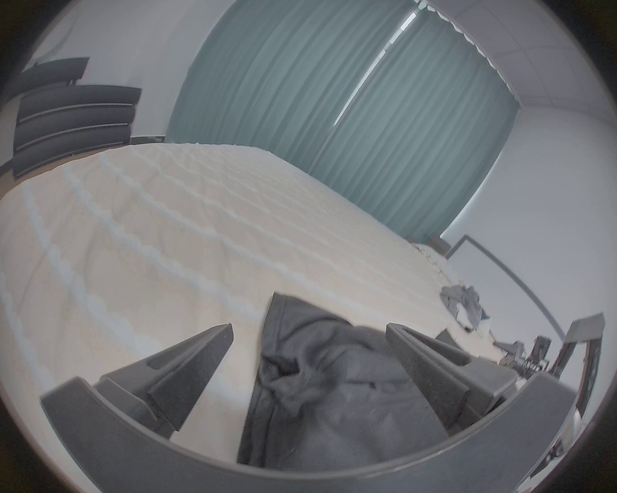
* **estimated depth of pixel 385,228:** 1.168 m
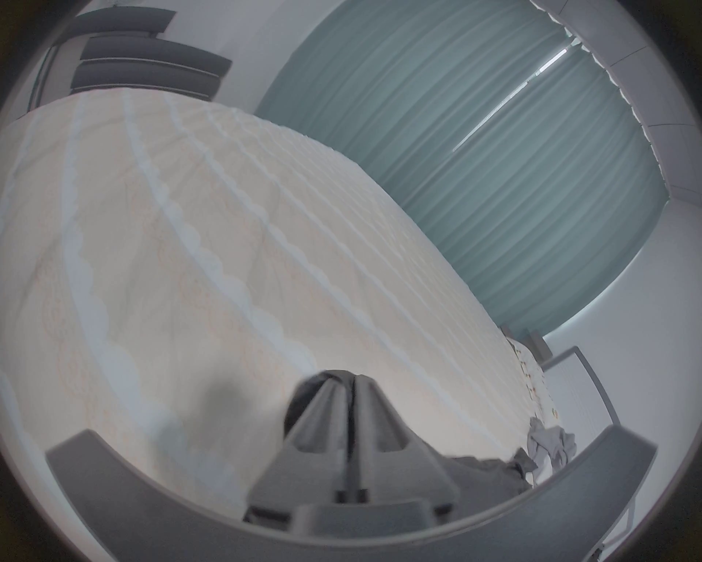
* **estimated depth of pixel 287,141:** 0.387 m
